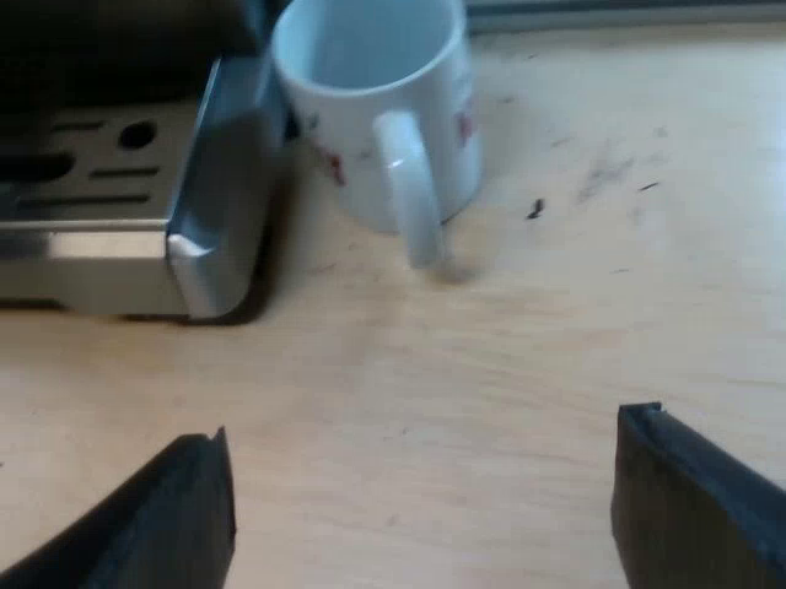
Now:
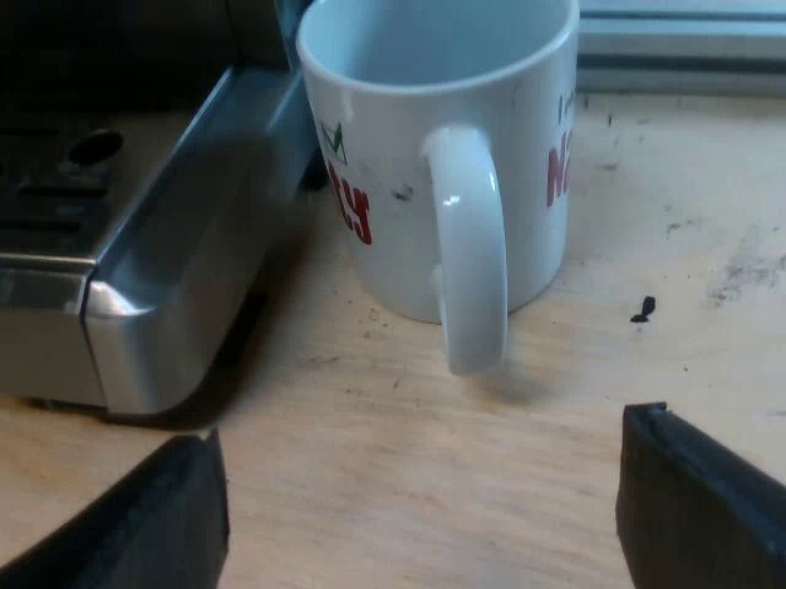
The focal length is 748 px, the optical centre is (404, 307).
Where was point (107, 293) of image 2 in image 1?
[181, 242]
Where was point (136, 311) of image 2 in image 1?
[203, 251]
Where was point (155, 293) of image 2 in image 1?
[212, 238]
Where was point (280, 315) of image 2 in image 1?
[286, 239]
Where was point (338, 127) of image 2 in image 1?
[316, 114]
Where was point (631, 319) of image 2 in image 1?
[528, 217]
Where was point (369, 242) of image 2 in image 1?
[344, 184]
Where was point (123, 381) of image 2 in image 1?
[197, 298]
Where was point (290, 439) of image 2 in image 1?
[309, 323]
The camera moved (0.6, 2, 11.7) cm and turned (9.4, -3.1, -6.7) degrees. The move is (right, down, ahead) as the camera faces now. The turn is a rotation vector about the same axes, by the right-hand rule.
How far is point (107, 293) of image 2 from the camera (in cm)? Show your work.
Match in image 1: (181, 242)
Lens distortion: small
Corrected for the turn = (181, 242) rotated by (-9.4, 3.1, 6.7) degrees = (227, 342)
Disparity in x = 227 - 107 = 120 px
Pixels from centre = 227 - 404 = -177 px
Depth = (focal length * move right - pixels from centre * move ahead) / disparity = (748 * 0.6 - (-177) * 11.7) / 120 = (448.8 - (-2070.9)) / 120 = 2519.7 / 120 = 21.0 cm
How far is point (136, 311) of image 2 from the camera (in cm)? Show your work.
Match in image 1: (203, 251)
Lens distortion: small
Corrected for the turn = (203, 251) rotated by (-9.4, 3.1, 6.7) degrees = (247, 353)
Disparity in x = 247 - 136 = 111 px
Pixels from centre = 247 - 404 = -157 px
Depth = (focal length * move right - pixels from centre * move ahead) / disparity = (748 * 0.6 - (-157) * 11.7) / 111 = (448.8 - (-1836.9)) / 111 = 2285.7 / 111 = 20.6 cm
